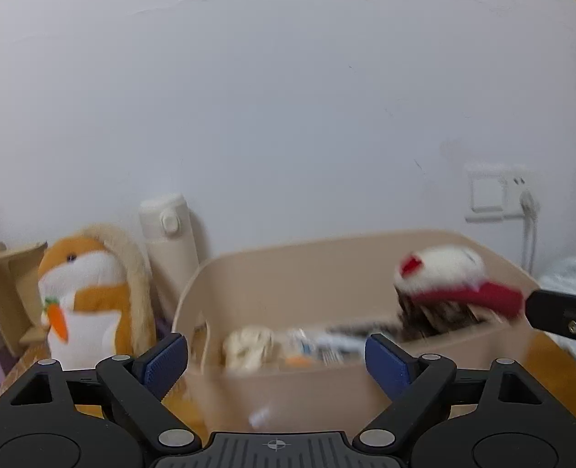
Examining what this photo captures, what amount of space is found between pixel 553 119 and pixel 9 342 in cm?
101.8

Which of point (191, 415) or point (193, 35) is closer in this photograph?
point (191, 415)

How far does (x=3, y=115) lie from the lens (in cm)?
37.1

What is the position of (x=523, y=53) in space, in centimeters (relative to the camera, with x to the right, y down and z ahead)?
(41.3, -32.5, 42.7)

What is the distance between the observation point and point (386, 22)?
0.404 metres

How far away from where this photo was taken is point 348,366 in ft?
0.591

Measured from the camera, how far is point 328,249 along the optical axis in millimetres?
379

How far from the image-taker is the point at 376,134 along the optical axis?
45.2cm

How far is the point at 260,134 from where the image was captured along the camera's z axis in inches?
17.20

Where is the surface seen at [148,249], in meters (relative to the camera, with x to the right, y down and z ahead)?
(-0.176, 0.017, 0.403)

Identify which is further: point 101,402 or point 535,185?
point 535,185

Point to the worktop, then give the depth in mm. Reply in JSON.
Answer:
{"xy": [552, 360], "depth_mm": 281}

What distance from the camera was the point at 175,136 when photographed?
0.425 meters

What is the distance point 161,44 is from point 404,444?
48.4cm

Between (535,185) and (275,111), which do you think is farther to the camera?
(535,185)

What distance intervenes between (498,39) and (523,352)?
1.628 ft

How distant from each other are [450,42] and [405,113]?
0.491ft

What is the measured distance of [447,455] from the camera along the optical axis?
49mm
